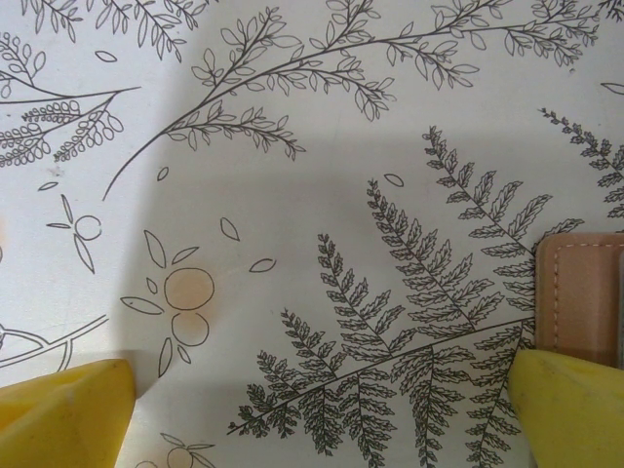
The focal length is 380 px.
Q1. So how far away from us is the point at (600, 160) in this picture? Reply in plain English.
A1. In camera coordinates, the point at (600, 160) has a depth of 9.3 centimetres.

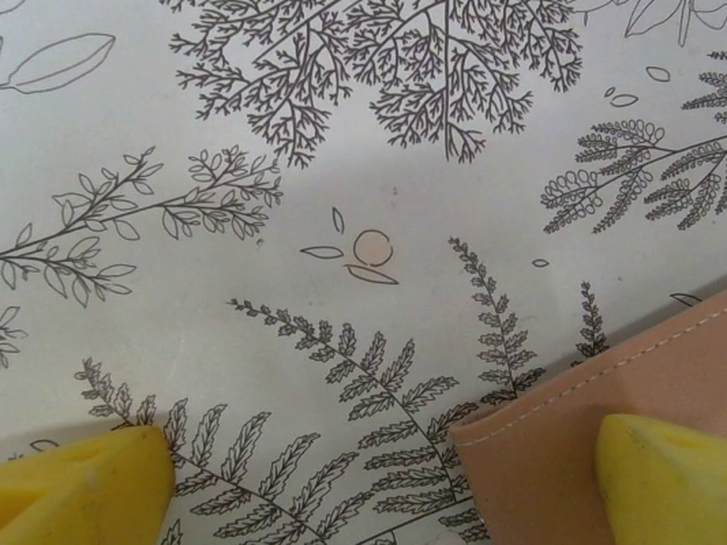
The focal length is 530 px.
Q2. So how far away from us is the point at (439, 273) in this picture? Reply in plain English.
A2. In camera coordinates, the point at (439, 273) has a depth of 10.3 centimetres.

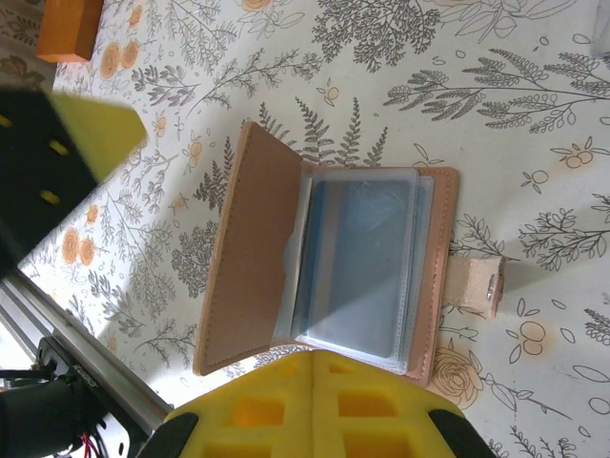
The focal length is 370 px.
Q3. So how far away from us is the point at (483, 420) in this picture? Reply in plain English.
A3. In camera coordinates, the point at (483, 420) has a depth of 15.9 centimetres.

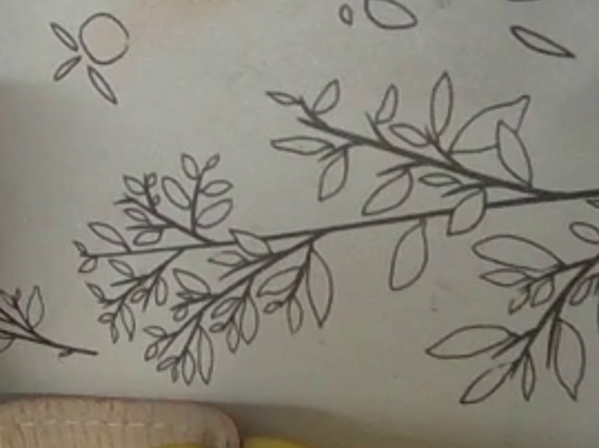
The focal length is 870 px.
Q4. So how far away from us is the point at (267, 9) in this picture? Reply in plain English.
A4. In camera coordinates, the point at (267, 9) has a depth of 8.6 centimetres.

